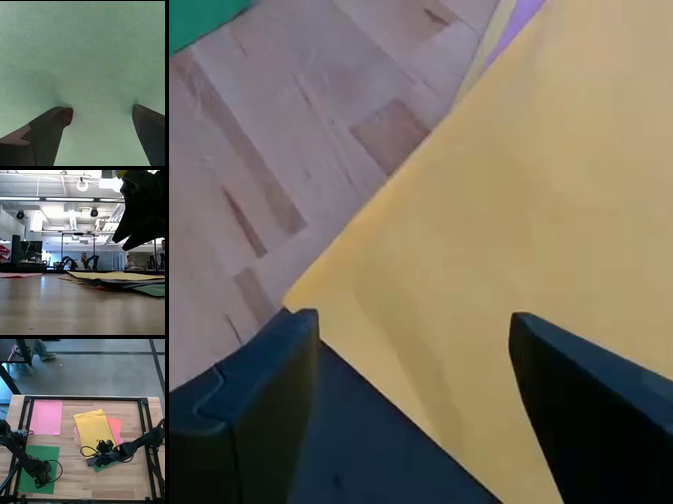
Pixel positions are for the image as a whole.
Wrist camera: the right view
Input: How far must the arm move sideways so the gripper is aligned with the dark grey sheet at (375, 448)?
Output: Close to 0.011 meters left.
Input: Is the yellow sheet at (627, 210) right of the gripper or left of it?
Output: Looks like right.
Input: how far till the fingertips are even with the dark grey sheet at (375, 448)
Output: The dark grey sheet at (375, 448): 0.037 meters.
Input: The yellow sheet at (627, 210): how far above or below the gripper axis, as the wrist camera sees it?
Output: You need 0.007 meters up.
